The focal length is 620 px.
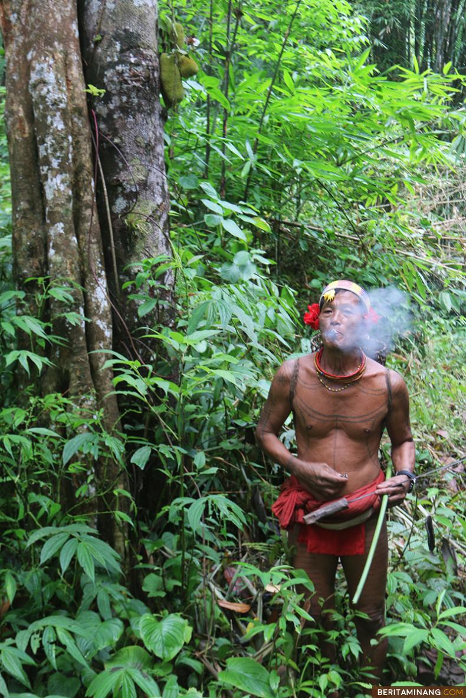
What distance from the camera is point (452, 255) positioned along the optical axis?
645 cm

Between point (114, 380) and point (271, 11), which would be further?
point (271, 11)

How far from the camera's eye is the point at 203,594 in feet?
7.86

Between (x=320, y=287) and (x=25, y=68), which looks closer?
(x=25, y=68)

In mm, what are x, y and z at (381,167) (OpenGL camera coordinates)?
(1335, 1635, -5539)

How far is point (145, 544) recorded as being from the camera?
2.50 metres

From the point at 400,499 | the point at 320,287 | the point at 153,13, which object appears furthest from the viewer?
the point at 320,287

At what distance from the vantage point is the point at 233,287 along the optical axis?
2760mm

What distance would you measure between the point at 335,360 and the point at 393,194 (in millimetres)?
2974

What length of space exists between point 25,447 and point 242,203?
6.33 ft

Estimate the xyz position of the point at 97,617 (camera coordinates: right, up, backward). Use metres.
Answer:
(-0.45, -0.90, -2.05)

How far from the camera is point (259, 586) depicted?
111 inches

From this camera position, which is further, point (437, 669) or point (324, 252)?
point (324, 252)

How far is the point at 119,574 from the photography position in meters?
2.33

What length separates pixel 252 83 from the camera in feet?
13.3

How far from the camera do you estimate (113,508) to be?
253 centimetres

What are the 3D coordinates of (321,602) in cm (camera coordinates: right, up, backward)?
(35, -100, -242)

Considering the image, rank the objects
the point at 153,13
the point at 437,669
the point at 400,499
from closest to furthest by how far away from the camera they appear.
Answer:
the point at 437,669 < the point at 400,499 < the point at 153,13

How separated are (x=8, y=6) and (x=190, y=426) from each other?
1985mm

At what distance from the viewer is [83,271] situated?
263 centimetres

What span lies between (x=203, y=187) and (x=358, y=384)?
1.34 m

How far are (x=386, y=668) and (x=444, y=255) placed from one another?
391 centimetres

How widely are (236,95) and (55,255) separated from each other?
216 cm
